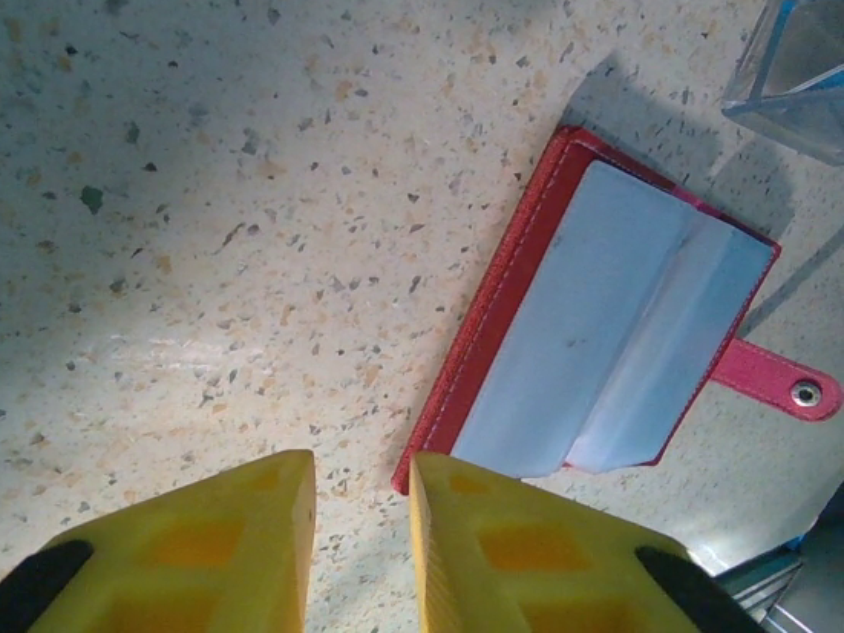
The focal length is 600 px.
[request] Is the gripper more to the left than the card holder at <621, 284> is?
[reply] Yes.
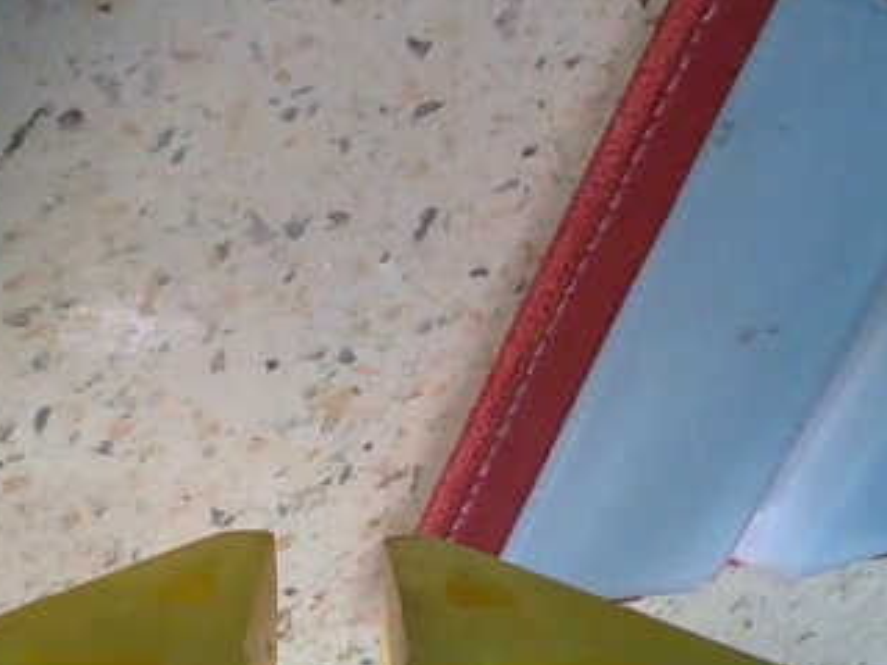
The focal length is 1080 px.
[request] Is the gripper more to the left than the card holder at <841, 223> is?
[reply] Yes.
